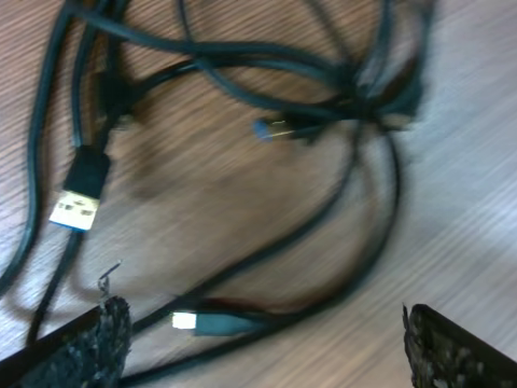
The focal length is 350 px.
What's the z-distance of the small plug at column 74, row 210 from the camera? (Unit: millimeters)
124 mm.
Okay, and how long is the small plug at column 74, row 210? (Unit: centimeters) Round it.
3 cm.
